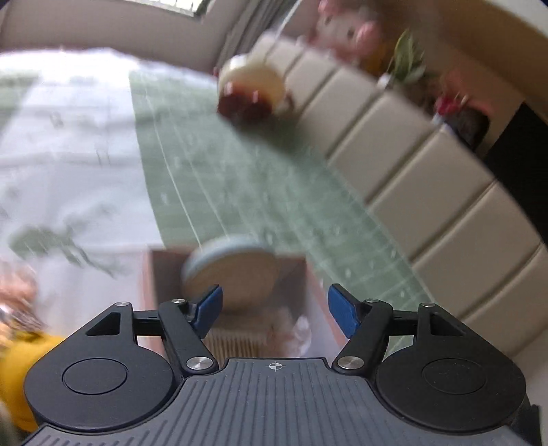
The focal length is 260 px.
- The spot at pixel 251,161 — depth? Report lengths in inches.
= 22.7
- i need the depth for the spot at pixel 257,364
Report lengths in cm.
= 6.1
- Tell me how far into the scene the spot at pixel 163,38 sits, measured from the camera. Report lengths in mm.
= 1313
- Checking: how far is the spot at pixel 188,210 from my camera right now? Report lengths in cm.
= 37.0
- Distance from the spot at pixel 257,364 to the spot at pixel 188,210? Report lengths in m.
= 0.338
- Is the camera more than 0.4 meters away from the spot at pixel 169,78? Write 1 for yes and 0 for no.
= 1
